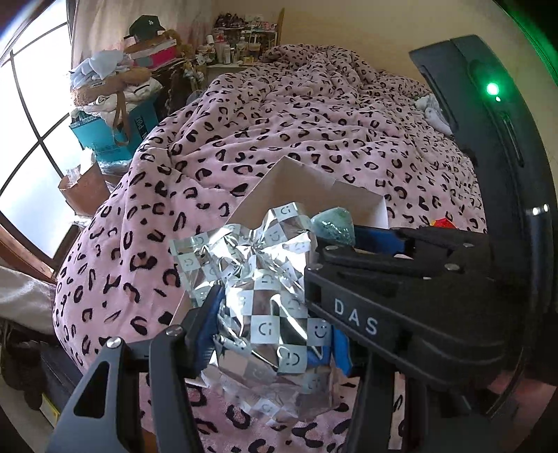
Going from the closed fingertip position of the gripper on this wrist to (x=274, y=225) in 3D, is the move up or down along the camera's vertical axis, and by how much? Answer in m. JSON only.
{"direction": "up", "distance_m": 0.039}

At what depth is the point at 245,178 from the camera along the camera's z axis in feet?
1.274

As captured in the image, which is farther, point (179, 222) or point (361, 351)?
point (179, 222)

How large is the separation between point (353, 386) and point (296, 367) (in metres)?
0.246

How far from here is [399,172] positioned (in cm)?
45.3

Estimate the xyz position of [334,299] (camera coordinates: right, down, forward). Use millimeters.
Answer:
(21, 23, 69)

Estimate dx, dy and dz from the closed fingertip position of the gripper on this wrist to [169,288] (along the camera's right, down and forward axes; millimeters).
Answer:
(-153, 47, 155)

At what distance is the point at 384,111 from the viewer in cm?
63.5

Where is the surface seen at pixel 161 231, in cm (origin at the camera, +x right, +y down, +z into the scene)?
(-18.9, -0.3, 32.9)

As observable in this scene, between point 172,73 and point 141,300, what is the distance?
1228mm

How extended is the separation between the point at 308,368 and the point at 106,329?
0.337 meters

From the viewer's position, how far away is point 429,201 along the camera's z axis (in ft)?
1.369

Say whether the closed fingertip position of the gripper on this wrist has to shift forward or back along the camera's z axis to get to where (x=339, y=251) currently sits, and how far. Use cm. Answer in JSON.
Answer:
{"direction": "back", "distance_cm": 2.9}

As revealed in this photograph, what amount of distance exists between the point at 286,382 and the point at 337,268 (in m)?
0.053

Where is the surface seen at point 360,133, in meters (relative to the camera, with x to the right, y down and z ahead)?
(0.259, -0.295, 0.548)

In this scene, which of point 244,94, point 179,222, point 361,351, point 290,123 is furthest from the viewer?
point 244,94

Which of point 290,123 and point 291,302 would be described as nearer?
point 291,302

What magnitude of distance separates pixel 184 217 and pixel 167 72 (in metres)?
1.078

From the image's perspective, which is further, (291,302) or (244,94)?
(244,94)

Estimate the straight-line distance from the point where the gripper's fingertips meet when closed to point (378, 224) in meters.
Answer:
0.117

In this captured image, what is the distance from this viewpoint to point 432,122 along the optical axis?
71.5 cm

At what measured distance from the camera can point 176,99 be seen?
1.030 meters

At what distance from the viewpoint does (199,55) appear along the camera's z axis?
108.5cm

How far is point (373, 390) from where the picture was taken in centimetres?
4.6

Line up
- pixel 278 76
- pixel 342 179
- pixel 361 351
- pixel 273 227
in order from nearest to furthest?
pixel 361 351
pixel 273 227
pixel 342 179
pixel 278 76

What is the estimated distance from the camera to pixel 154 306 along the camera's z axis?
0.267 meters

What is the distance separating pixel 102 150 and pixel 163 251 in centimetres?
87.5
